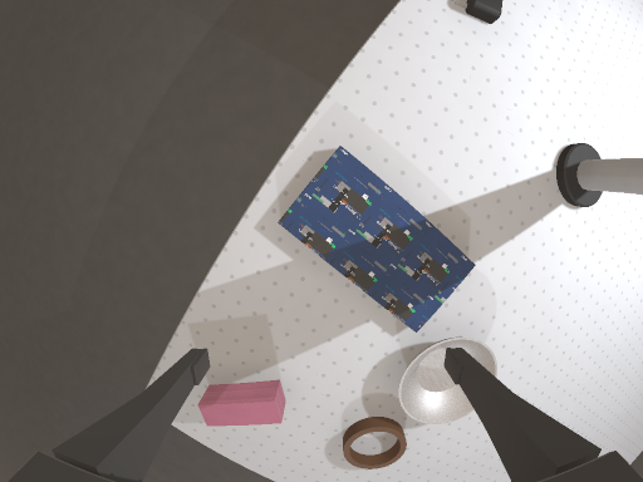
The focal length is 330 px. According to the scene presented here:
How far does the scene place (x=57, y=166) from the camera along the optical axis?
1.007 meters

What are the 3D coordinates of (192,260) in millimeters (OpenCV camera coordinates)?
(-438, 66, 1054)

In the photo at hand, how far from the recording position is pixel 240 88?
958 millimetres

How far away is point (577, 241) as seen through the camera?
0.375 meters

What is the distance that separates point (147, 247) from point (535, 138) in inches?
45.27

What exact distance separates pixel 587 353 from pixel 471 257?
12.36 inches

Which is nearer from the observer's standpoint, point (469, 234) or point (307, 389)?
point (469, 234)

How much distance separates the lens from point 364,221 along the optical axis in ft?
1.157

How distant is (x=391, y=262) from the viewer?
14.16 inches

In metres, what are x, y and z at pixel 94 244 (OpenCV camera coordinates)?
(-0.875, 0.012, 1.054)

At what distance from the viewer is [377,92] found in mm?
353

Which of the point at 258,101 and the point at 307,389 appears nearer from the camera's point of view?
the point at 307,389

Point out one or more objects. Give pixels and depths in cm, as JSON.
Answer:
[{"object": "block", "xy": [243, 403], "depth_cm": 36.9}, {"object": "charger", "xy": [482, 9], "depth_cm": 30.2}, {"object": "box", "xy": [377, 240], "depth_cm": 35.6}, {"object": "bowl", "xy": [436, 387], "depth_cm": 41.0}]

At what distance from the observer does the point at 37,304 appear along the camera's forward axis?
111.2 cm

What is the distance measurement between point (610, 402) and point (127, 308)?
1501 millimetres

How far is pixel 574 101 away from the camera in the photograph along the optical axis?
34.2cm

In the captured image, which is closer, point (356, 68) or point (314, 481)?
point (356, 68)

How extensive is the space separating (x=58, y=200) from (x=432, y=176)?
1.380 metres
